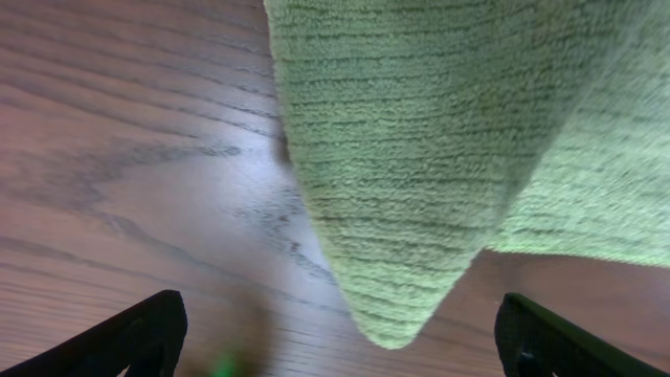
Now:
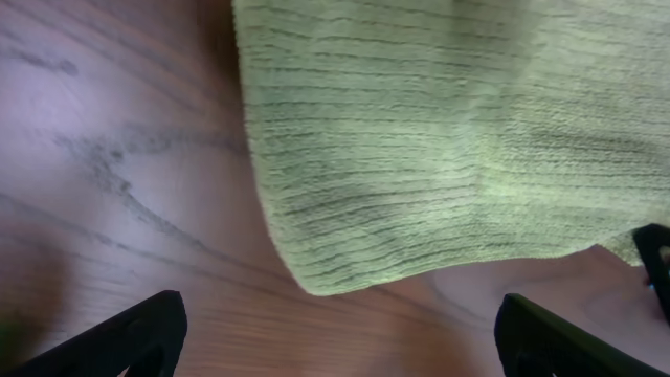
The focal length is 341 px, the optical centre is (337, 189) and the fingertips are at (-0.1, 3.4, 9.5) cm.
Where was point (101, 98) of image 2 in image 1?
[261, 171]
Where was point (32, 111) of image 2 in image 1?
[215, 194]
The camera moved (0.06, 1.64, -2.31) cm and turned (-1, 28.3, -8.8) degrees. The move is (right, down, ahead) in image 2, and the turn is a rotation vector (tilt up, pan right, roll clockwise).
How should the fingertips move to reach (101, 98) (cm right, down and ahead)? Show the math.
Same point in image 1: (261, 171)
Lens distortion: small
Corrected for the turn = (261, 171) rotated by (1, -28.3, 8.8) degrees = (49, 128)
Parallax in x = 49 - 101 = -52 px
Pixels from centre = 49 - 337 = -288 px
Depth = (focal length * move right - pixels from centre * move ahead) / parallax = (341 * 0.06 - (-288) * (-2.31)) / (-52) = (20.46 - 665.28) / (-52) = -644.82 / (-52) = 12.4 cm
Right of the camera = (x - centre x) * depth / focal length = (101 - 337) * 12.4 / 341 = -8.6 cm
Down from the camera = (y - centre y) * depth / focal length = (98 - 189) * 12.4 / 341 = -3.3 cm
From the fingertips = (right, down, depth) - fingertips = (-8.6, -3.3, 12.4) - (-0.1, 3.4, 9.5) = (-8.5, -6.7, 2.9) cm
If I closed now, would that point be between the fingertips? no
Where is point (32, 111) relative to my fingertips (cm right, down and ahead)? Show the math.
Same point in image 1: (215, 194)
Lens distortion: small
Corrected for the turn = (215, 194) rotated by (1, -28.3, 8.8) degrees = (-39, 146)
Parallax in x = -39 - 32 = -71 px
Pixels from centre = -39 - 337 = -376 px
Depth = (focal length * move right - pixels from centre * move ahead) / parallax = (341 * 0.06 - (-376) * (-2.31)) / (-71) = (20.46 - 868.56) / (-71) = -848.1 / (-71) = 11.9 cm
Right of the camera ≈ -10.8 cm
Down from the camera ≈ -2.7 cm
From the fingertips = (right, down, depth) - fingertips = (-10.8, -2.7, 11.9) - (-0.1, 3.4, 9.5) = (-10.7, -6.1, 2.4) cm
If I closed now, would that point be between the fingertips? no
